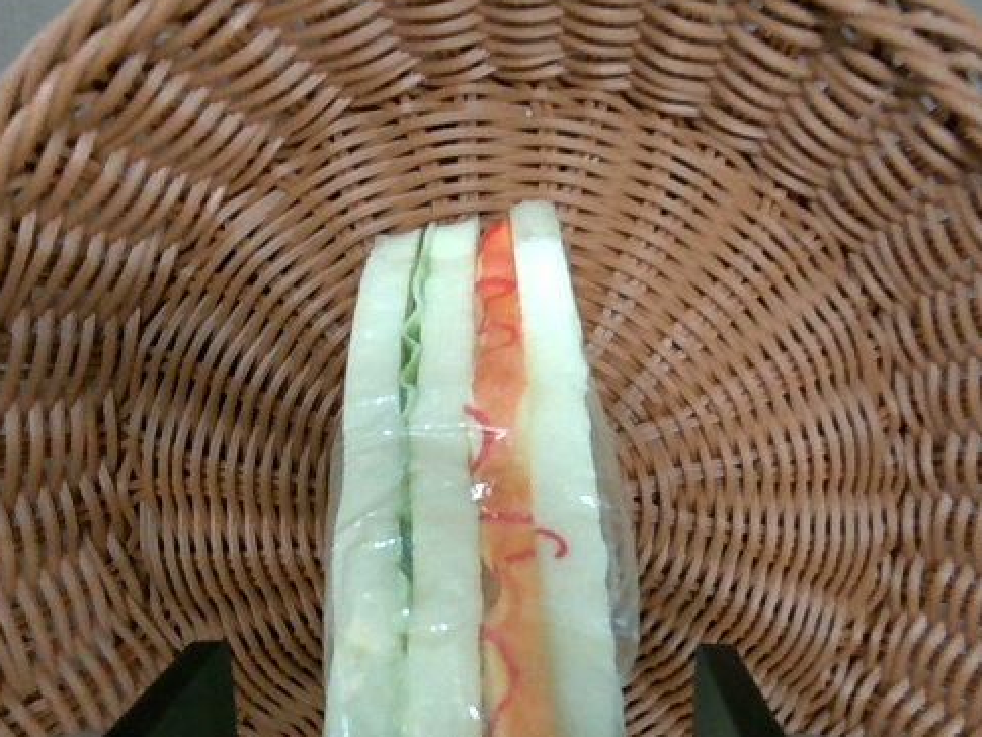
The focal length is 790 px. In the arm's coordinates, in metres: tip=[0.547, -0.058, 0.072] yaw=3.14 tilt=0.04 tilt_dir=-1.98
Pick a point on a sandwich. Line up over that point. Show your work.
Sandwich: pixel (476, 578)
Spot straight below the gripper: (469, 656)
Offset right in the picture ~ 0.003 m
Offset up in the picture ~ 0.027 m
Picture right, in the arm's axes = (cos(yaw), sin(yaw)) = (cos(3.14), sin(3.14)) = (-1.000, 0.002)
Picture up, in the arm's axes = (-sin(yaw), cos(yaw)) = (-0.002, -1.000)
Move = offset right * picture right + offset up * picture up = 0.003 * (-1.000, 0.002) + 0.027 * (-0.002, -1.000) = (-0.003, -0.027) m
Target = tip + move = (0.547, -0.058) + (-0.003, -0.027) = (0.544, -0.085) m
Distance to move = sqrt((-0.003)**2 + (-0.027)**2) = 0.027 m
Lined up already (within 0.02 m)? 0.027 >= 0.02, so no
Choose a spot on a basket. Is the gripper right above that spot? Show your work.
Basket: pixel (847, 314)
Spot straight below the gripper: (469, 656)
Offset right in the picture ~ 0.100 m
Offset up in the picture ~ 0.068 m
Picture right, in the arm's axes = (cos(yaw), sin(yaw)) = (cos(3.14), sin(3.14)) = (-1.000, 0.002)
Picture up, in the arm's axes = (-sin(yaw), cos(yaw)) = (-0.002, -1.000)
Move = offset right * picture right + offset up * picture up = 0.100 * (-1.000, 0.002) + 0.068 * (-0.002, -1.000) = (-0.100, -0.068) m
Target = tip + move = (0.547, -0.058) + (-0.100, -0.068) = (0.447, -0.126) m
Distance to move = sqrt((-0.100)**2 + (-0.068)**2) = 0.121 m
Lined up (within 0.02 m)? 0.121 >= 0.02, so no
